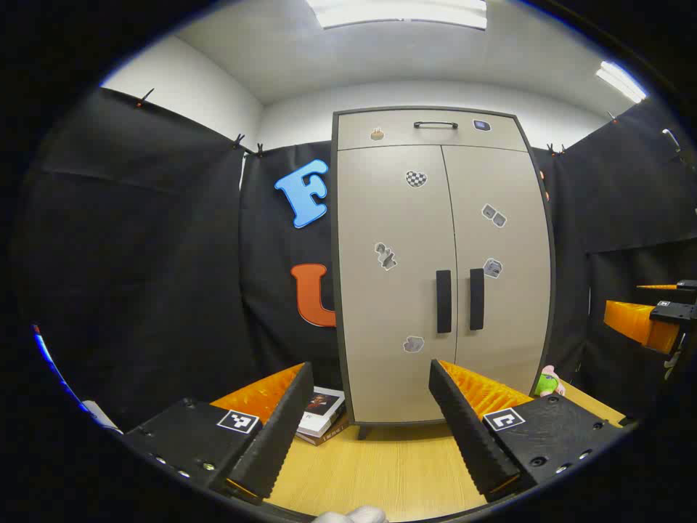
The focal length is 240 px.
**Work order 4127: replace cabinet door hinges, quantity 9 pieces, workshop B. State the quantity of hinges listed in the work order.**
9 pieces.

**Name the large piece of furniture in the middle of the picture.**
A two-door cabinet.

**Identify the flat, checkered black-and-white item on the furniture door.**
A sticker.

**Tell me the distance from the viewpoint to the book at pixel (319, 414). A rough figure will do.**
596 mm

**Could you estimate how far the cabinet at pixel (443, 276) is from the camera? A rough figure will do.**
429 mm

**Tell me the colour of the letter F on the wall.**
The letter F is blue.

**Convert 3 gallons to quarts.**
3 gallons is equal to 12 quarts.

